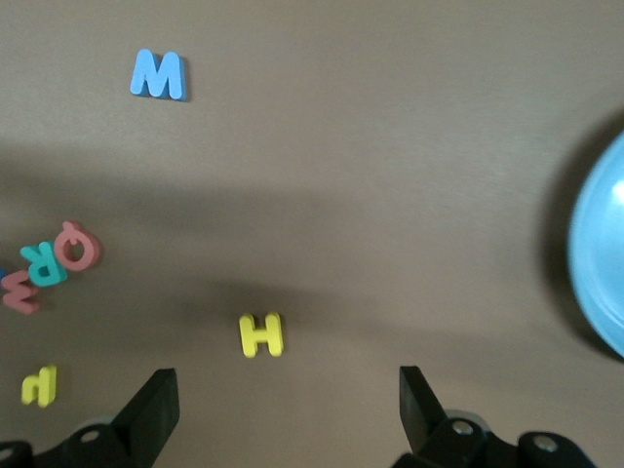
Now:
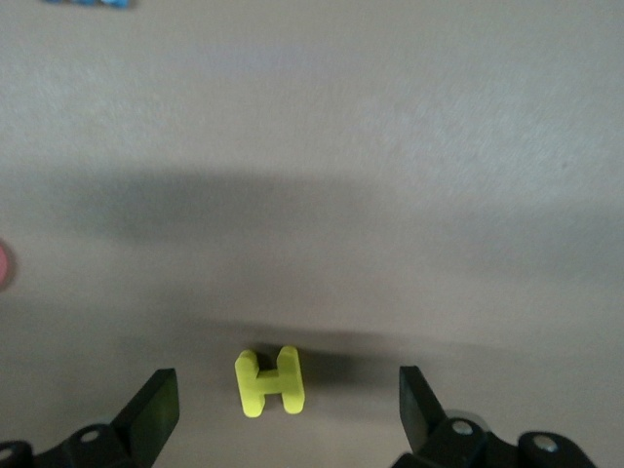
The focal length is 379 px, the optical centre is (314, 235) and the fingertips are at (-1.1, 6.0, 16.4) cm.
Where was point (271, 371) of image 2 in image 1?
[262, 328]
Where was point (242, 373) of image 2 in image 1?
[243, 327]
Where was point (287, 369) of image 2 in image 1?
[272, 327]
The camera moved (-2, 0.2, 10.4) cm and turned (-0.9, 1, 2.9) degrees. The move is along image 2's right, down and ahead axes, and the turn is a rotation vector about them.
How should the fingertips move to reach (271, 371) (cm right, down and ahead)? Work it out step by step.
Match in image 1: (262, 328)
Lens distortion: small
Corrected for the turn = (262, 328) rotated by (0.9, -1, -2.9) degrees = (260, 325)
Parallax in y = 325 - 371 = -46 px
Pixels from centre = 325 - 235 = 90 px
Depth = (focal length · move down - pixels from centre · move ahead) / parallax = (379 · 0.2 - 90 · 10.4) / (-46) = (75.8 - 936) / (-46) = -860.2 / (-46) = 18.7 cm
Right of the camera = (x - centre x) · depth / focal length = (271 - 314) · 18.7 / 379 = -2.1 cm
Down from the camera = (y - centre y) · depth / focal length = (371 - 235) · 18.7 / 379 = 6.7 cm
Offset = (right, down, depth) - fingertips = (-2.1, 6.7, 18.7) - (-1.1, 6.0, 16.4) = (-1.0, 0.7, 2.3) cm
Is that point where the fingertips would close? no
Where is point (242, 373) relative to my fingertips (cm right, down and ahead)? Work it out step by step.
Match in image 1: (243, 327)
Lens distortion: small
Corrected for the turn = (243, 327) rotated by (0.9, -1, -2.9) degrees = (241, 325)
Parallax in y = 325 - 373 = -48 px
Pixels from centre = 325 - 235 = 90 px
Depth = (focal length · move down - pixels from centre · move ahead) / parallax = (379 · 0.2 - 90 · 10.4) / (-48) = (75.8 - 936) / (-48) = -860.2 / (-48) = 17.9 cm
Right of the camera = (x - centre x) · depth / focal length = (242 - 314) · 17.9 / 379 = -3.4 cm
Down from the camera = (y - centre y) · depth / focal length = (373 - 235) · 17.9 / 379 = 6.5 cm
Offset = (right, down, depth) - fingertips = (-3.4, 6.5, 17.9) - (-1.1, 6.0, 16.4) = (-2.3, 0.5, 1.5) cm
Is that point where the fingertips would close? maybe
